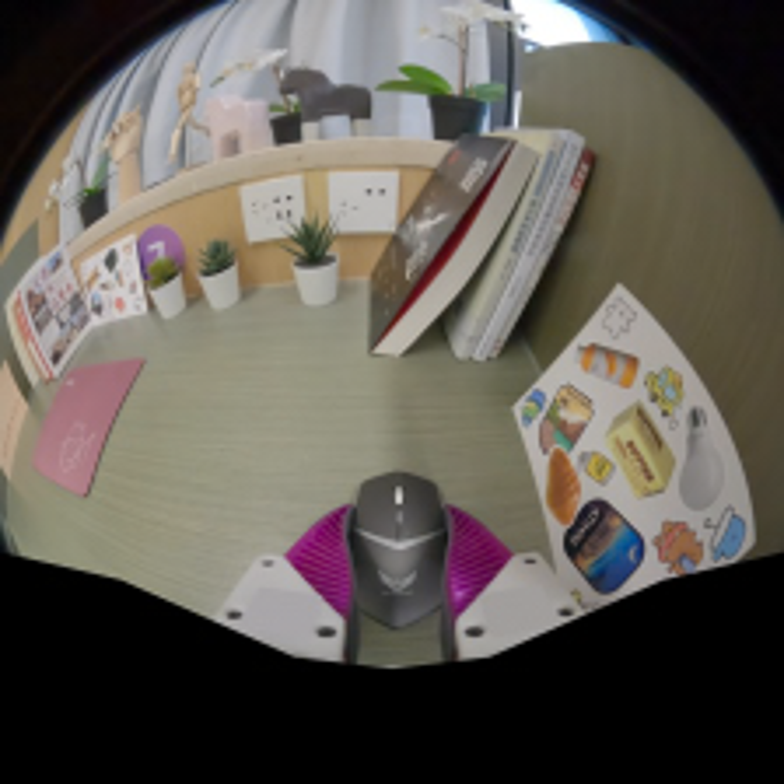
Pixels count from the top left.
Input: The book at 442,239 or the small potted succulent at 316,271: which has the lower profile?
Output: The small potted succulent
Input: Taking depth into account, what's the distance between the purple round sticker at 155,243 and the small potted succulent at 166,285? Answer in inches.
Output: 3.8 inches
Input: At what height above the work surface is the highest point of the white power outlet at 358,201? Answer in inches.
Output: 6.1 inches
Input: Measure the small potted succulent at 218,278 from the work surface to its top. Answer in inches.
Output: 3.7 inches
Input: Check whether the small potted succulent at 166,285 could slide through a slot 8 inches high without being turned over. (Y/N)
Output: Y
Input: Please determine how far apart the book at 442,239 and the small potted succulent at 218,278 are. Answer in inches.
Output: 11.7 inches
